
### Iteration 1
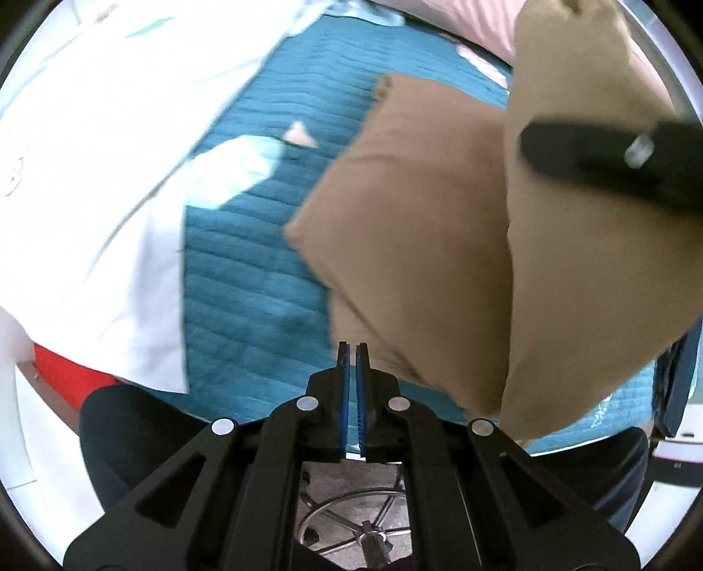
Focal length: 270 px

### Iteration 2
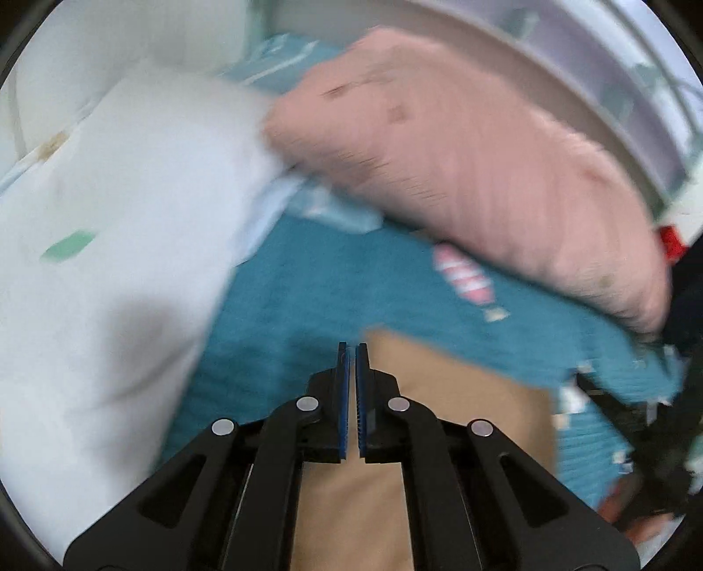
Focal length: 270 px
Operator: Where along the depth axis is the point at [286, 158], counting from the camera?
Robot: 301 millimetres.
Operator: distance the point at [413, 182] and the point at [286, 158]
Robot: 156 millimetres.
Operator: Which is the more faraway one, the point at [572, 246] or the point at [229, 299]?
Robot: The point at [572, 246].
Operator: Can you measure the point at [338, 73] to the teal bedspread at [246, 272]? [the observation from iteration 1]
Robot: 296 millimetres.
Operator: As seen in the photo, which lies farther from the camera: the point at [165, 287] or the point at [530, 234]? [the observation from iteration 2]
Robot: The point at [530, 234].
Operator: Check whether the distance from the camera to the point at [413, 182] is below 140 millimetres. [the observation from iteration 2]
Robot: No.
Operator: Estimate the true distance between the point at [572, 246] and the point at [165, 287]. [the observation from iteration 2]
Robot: 497 millimetres.
